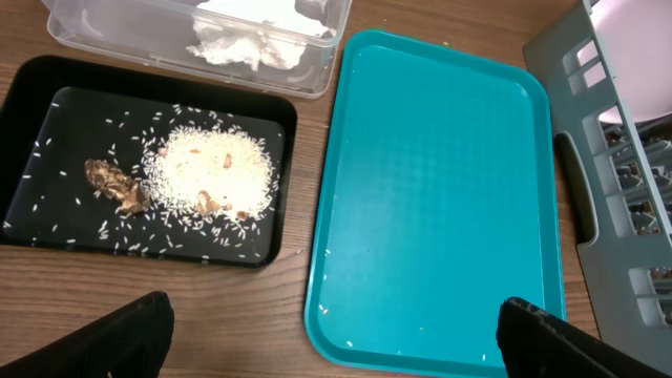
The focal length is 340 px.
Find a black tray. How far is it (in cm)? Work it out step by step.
Pixel: (95, 90)
Edges: (134, 254), (152, 74)
Apparent size = √((152 − 134)² + (254 − 74)²) = 181 px
True size ≈ 18.4 cm
Distance from the camera = focal length × true size / apparent size = 340 × 18.4 / 181 = 34.6 cm
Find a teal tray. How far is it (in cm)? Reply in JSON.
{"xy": [437, 243], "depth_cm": 40.1}
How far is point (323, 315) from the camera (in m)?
0.350
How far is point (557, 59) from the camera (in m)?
0.473
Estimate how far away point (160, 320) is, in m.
0.089
